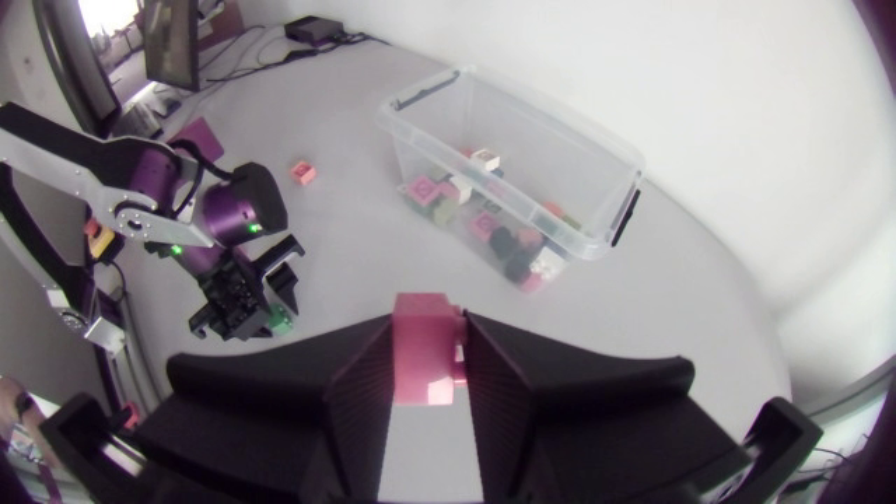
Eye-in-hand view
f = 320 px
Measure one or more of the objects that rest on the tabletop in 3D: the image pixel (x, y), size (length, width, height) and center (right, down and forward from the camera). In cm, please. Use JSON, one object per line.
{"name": "clear plastic box", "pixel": [535, 186], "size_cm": [29.4, 19.6, 17.8], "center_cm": [7.2, -9.0, 39.5]}

